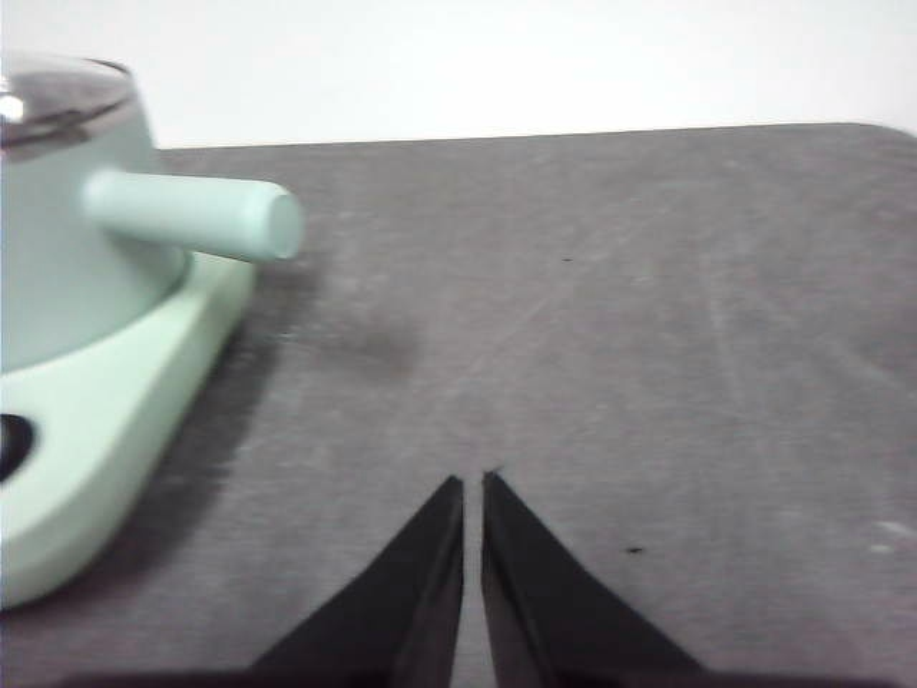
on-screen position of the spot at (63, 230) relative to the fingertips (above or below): above
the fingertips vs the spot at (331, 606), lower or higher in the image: higher
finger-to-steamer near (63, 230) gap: 22.2 cm
